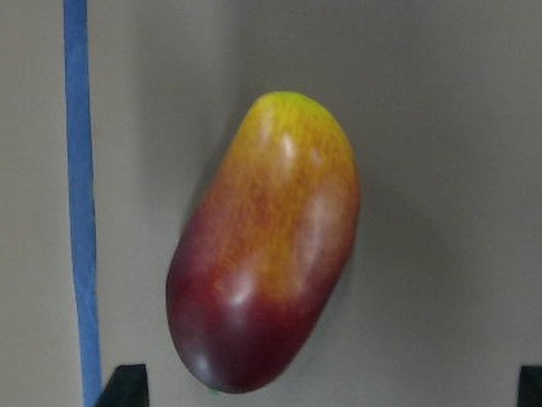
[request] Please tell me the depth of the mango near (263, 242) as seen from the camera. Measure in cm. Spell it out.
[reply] Twenty-three centimetres
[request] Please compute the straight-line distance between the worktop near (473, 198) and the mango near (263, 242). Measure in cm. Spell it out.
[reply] Eleven centimetres
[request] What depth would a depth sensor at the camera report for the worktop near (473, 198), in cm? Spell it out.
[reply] Twenty-seven centimetres
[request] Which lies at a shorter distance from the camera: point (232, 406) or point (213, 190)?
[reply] Point (213, 190)
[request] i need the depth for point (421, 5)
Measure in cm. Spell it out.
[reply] Twenty-six centimetres
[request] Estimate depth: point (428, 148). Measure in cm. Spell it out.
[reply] Twenty-seven centimetres
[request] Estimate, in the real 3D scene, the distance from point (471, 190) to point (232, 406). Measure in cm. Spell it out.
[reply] Fifteen centimetres
